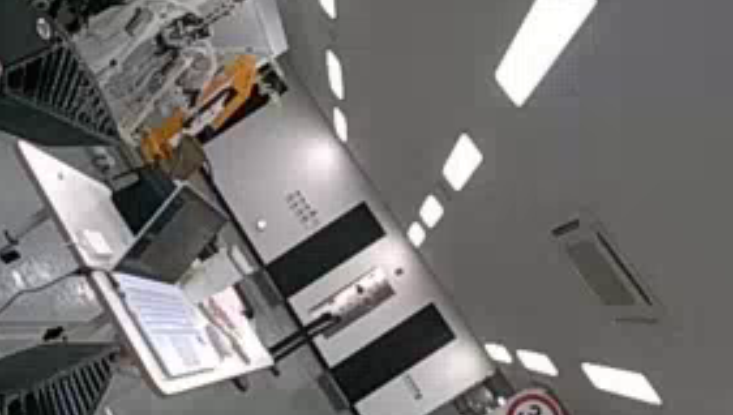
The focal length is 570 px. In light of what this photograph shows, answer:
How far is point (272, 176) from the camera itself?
8893 millimetres

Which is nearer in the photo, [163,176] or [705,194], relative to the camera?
[163,176]

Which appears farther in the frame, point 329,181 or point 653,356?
point 329,181

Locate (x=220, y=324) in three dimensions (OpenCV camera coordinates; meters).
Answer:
(-0.430, 0.344, 1.611)

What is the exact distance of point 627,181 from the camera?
3.413 metres

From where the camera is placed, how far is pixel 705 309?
3446 millimetres

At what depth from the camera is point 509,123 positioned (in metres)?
4.305

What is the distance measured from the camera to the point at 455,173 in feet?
19.290

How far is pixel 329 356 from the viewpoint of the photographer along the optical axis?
9517 mm

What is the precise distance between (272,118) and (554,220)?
542.4 centimetres

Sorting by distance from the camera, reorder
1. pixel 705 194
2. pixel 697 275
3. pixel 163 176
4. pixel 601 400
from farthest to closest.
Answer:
pixel 601 400
pixel 697 275
pixel 705 194
pixel 163 176

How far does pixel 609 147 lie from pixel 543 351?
414.8cm

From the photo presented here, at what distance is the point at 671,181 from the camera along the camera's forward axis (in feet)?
10.086

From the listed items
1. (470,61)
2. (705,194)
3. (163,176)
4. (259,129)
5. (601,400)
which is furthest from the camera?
(259,129)

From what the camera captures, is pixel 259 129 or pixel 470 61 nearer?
pixel 470 61

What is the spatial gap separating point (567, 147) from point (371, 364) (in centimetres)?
672.6

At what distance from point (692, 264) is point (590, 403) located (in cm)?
367.3

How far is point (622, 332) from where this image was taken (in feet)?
15.407

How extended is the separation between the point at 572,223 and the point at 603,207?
0.400 m

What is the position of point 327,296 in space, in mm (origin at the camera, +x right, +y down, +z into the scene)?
(-669, 1474, 9329)

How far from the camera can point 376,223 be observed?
948.4 centimetres

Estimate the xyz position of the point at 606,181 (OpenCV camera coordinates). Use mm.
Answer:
(1439, -153, 3614)

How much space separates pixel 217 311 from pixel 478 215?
4.757 meters
